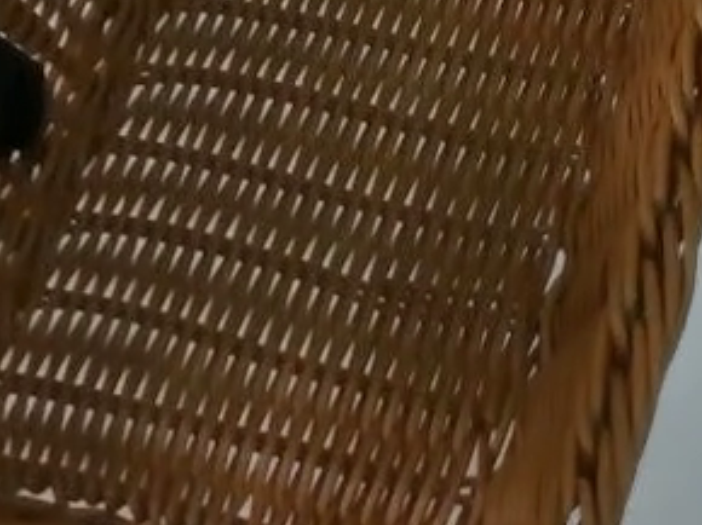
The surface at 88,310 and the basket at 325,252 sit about 2.6 inches from each other.
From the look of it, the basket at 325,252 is 15.6 inches from the camera.
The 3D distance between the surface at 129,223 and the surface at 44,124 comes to 1.5 inches.
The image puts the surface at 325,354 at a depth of 14.9 inches.
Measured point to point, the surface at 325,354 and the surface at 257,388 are 0.8 inches apart.
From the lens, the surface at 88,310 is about 15.3 inches away.
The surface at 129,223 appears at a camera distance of 15.9 inches.
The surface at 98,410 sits 14.7 inches from the camera.
